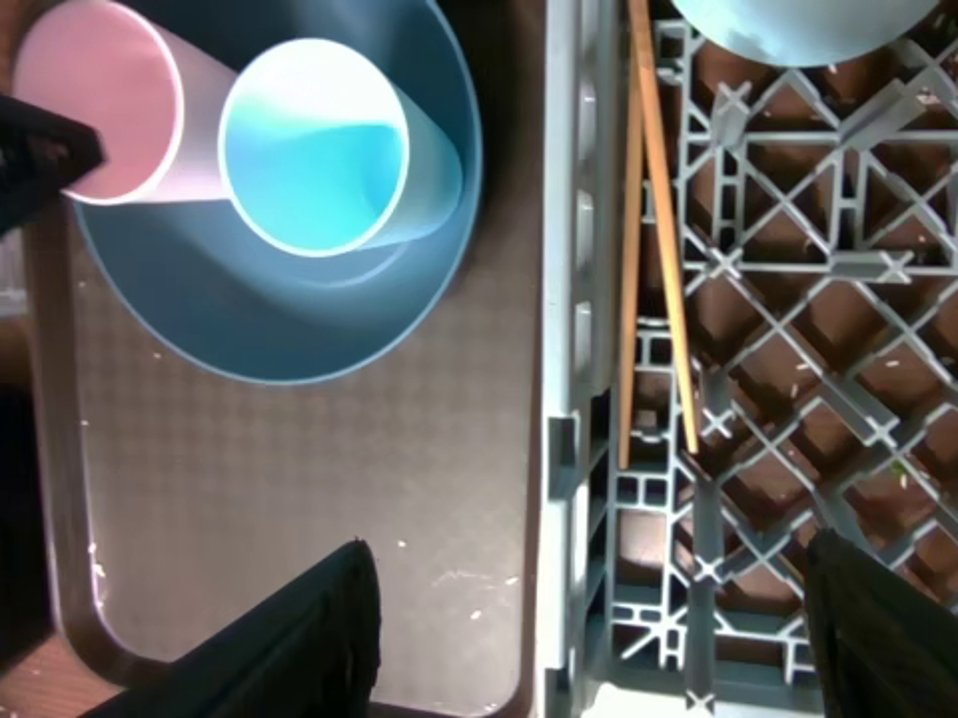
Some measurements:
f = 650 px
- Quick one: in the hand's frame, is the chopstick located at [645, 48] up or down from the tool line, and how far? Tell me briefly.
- Go 7.6 cm up.
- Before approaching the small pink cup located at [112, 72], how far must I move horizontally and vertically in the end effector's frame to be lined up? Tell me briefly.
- You'd move 18.4 cm to the left and 6.8 cm up.
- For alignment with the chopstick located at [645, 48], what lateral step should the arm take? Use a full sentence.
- For the fingers to line up with the chopstick located at [645, 48], the hand should shift 2.6 cm to the right.
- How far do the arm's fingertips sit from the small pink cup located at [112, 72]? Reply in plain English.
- Straight-line range from the fingertips to the small pink cup located at [112, 72]: 28.1 cm.
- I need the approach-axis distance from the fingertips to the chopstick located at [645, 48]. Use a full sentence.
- Moving straight along its axis, the tool tip reaches the level of the chopstick located at [645, 48] after 22.2 cm.
